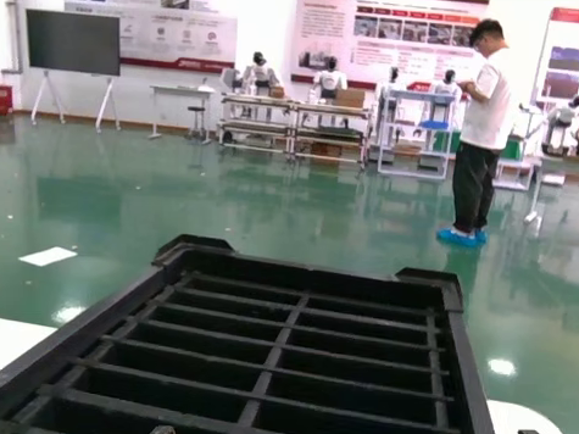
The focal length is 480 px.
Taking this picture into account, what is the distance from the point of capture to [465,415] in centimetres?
33.0

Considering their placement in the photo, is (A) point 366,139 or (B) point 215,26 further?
(B) point 215,26

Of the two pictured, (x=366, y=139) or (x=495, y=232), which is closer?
(x=495, y=232)

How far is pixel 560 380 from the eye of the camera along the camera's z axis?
6.536 ft

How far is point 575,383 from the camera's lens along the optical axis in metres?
1.993

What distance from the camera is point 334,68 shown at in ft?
21.272

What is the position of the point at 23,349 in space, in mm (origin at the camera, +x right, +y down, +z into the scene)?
(-333, 166, 609)

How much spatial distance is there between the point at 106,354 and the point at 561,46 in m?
6.727

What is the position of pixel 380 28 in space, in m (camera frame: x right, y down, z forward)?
(1.199, -2.458, 6.261)

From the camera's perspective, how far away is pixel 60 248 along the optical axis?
2.902 meters

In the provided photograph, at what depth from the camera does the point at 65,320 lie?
83.35 inches

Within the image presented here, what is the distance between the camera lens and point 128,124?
731.0 centimetres

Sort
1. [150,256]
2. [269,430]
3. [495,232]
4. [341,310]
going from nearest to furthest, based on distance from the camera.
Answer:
[269,430] < [341,310] < [150,256] < [495,232]

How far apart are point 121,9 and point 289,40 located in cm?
241.8

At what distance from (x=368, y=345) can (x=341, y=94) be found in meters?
5.931

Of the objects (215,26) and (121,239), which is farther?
(215,26)

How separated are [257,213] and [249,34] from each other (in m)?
3.613

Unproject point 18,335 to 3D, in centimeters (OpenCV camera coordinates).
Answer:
(-35.4, 15.6, 63.6)

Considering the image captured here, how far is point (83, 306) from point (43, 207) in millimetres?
1689

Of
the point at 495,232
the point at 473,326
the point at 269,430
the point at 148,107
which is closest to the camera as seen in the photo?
the point at 269,430

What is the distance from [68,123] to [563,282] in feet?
22.902

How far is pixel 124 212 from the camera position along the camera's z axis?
3.688 metres

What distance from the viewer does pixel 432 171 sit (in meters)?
6.114
